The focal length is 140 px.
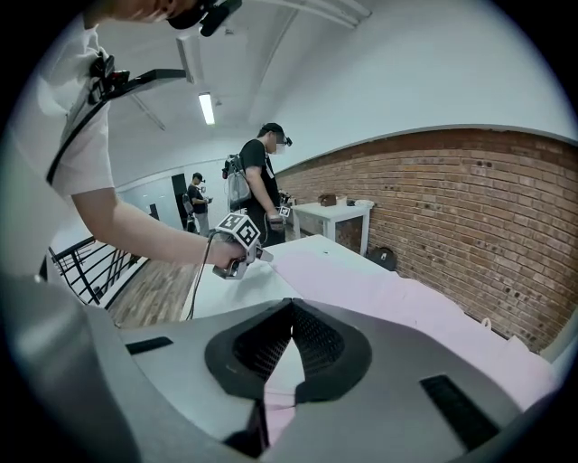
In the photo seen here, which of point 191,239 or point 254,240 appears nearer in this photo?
point 191,239

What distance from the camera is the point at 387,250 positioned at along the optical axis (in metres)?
1.22

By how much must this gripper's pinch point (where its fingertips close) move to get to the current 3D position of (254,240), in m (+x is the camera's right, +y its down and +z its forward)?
(-0.093, -0.035, 0.242)

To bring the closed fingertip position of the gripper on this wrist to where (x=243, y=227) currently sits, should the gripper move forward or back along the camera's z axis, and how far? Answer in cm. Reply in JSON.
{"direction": "forward", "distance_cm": 21.7}

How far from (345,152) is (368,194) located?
59.1 cm

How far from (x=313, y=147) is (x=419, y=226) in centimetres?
163.0

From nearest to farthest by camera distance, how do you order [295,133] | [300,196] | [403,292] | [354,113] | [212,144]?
[403,292] < [354,113] < [295,133] < [300,196] < [212,144]

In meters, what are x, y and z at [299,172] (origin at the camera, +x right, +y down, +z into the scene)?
(0.138, -1.213, 2.545)

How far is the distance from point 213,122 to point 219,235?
3.75m

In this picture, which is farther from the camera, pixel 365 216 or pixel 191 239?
pixel 365 216

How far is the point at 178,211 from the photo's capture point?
3431 mm

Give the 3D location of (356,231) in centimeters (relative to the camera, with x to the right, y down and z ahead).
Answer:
(78.9, -2.5, 159.6)

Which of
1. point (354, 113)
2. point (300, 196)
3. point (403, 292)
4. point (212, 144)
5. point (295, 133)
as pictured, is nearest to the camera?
point (403, 292)

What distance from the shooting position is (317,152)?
1718mm

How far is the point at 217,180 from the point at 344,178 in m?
3.65

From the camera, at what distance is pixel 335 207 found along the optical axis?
1.46 m

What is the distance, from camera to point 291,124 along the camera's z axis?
2.07 m

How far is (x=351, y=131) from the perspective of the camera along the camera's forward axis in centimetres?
112.9

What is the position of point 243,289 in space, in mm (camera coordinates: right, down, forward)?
(-145, 165, 374)

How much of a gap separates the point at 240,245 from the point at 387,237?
1413 mm

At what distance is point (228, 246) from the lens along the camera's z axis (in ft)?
1.03

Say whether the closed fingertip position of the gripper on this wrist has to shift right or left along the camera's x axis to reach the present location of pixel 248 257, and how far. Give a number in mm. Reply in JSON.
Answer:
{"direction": "left", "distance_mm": 104}

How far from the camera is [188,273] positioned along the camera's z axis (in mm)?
1863

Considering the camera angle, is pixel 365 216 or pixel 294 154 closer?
pixel 365 216

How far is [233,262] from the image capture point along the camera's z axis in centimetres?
32.9

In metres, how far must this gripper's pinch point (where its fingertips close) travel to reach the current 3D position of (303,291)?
0.27

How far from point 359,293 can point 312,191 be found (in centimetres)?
217.2
